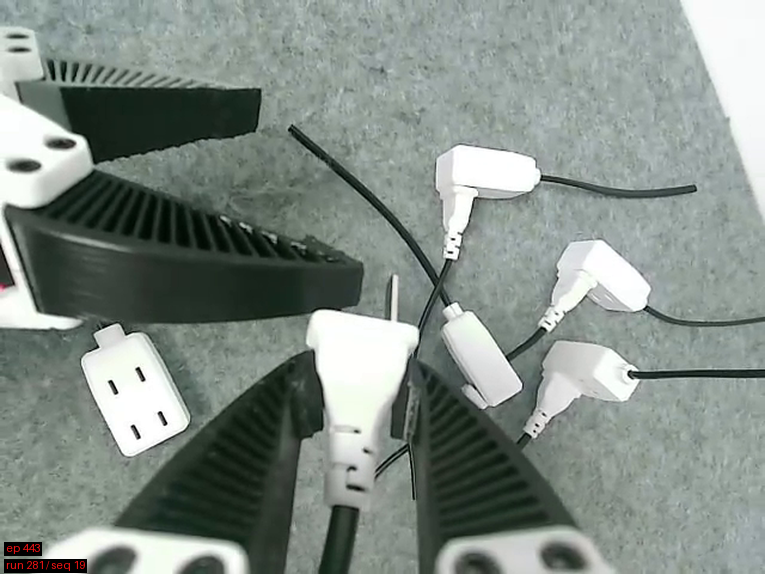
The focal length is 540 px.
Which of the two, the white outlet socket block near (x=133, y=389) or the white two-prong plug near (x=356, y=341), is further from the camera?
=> the white outlet socket block
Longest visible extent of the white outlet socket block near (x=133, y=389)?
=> ~5.8 centimetres
